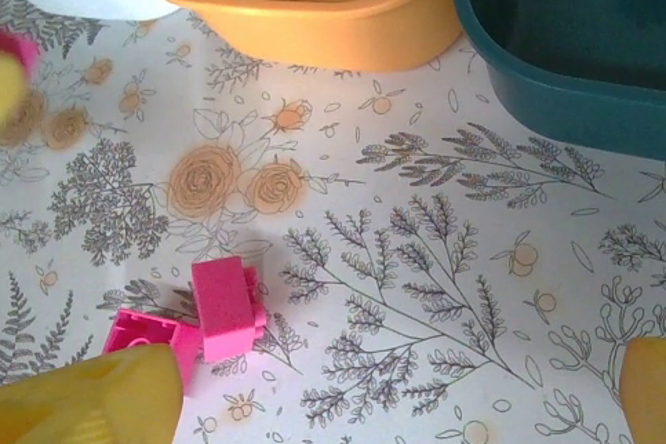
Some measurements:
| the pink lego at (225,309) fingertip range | 13 cm. |
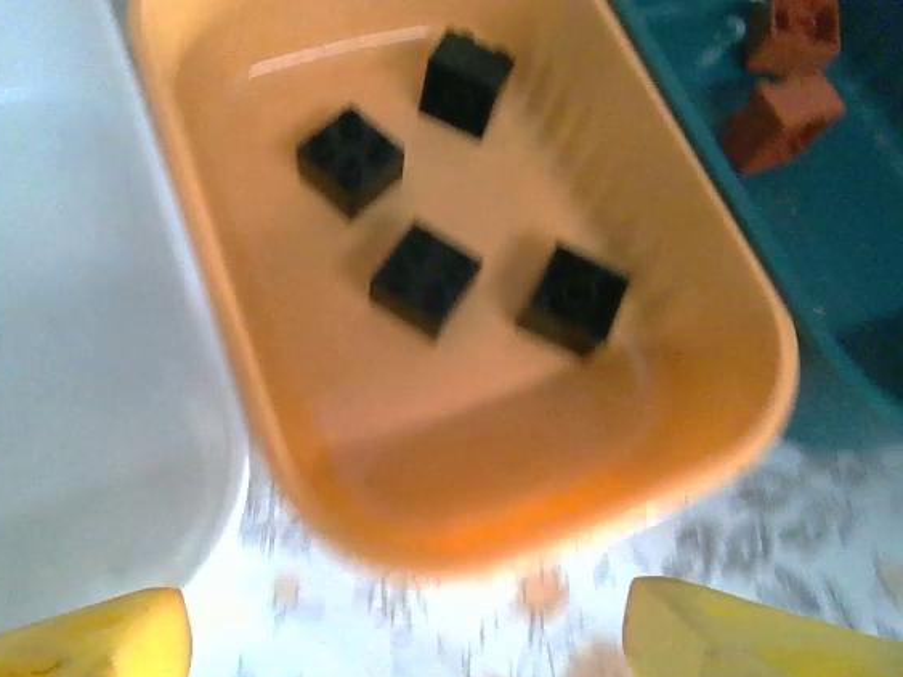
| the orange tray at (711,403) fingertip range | 16 cm. |
